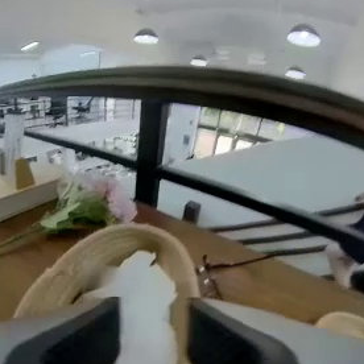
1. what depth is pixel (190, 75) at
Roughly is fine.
~13 inches
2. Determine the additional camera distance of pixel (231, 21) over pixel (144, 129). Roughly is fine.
~154 inches
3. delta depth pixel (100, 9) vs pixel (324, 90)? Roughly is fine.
~124 inches
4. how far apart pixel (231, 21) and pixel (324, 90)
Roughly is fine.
~228 inches
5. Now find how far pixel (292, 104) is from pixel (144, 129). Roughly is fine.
~12 inches
